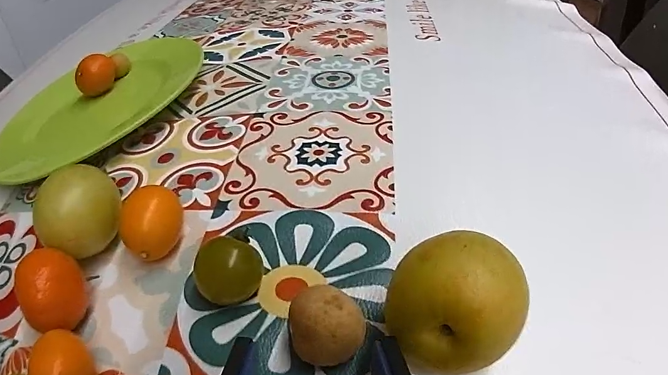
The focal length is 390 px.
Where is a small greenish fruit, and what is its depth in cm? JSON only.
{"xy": [121, 64], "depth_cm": 30.9}
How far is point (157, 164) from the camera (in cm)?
22.7
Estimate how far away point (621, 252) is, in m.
0.153
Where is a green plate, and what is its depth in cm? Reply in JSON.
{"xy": [58, 145], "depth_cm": 26.0}
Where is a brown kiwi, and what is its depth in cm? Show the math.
Pixel: (326, 325)
Edge pixels: (321, 284), (333, 366)
Span in the image = √((333 - 321)² + (366 - 284)²) = 83 px
True span ≈ 2.8 cm
Depth = focal length · true span / span in the image = 390 · 2.8 / 83 = 13.2 cm
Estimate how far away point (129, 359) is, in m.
0.146
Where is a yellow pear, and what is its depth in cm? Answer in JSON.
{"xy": [457, 301], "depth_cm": 10.3}
